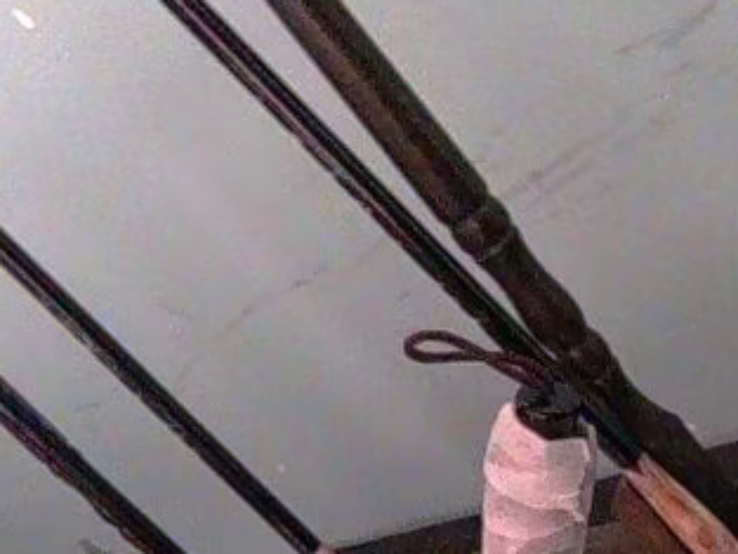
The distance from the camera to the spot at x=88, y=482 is 36 centimeters.
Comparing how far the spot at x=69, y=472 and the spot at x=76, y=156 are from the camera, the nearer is the spot at x=69, y=472.
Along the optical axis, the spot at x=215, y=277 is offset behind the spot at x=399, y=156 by 33 centimeters.
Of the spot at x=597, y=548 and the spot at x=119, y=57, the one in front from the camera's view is the spot at x=597, y=548.
